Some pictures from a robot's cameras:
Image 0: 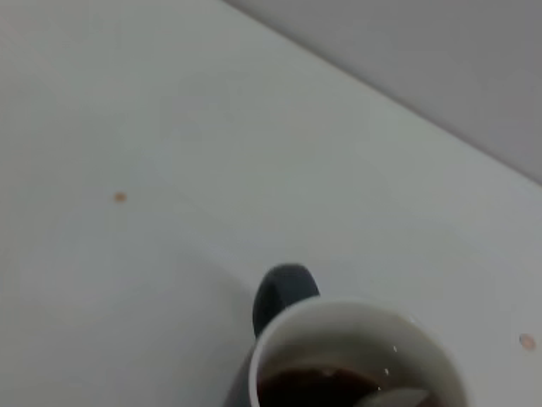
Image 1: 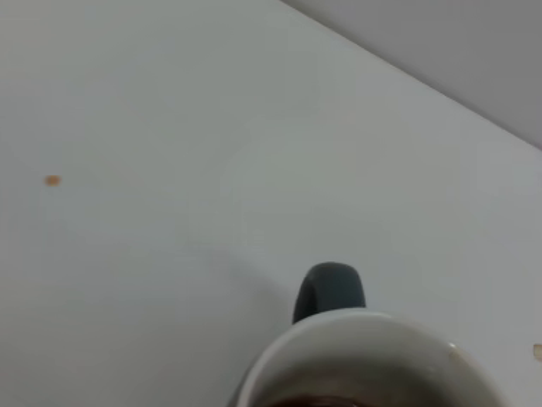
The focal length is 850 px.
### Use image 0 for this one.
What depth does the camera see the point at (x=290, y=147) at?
Around 0.497 m.

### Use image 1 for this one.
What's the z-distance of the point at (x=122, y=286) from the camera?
0.346 m or so.

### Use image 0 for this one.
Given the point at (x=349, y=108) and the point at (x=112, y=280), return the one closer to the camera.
The point at (x=112, y=280) is closest.

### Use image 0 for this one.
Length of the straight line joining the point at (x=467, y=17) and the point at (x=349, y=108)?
Best guess: 0.095 m.

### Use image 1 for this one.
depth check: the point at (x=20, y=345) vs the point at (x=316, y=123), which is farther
The farther one is the point at (x=316, y=123).

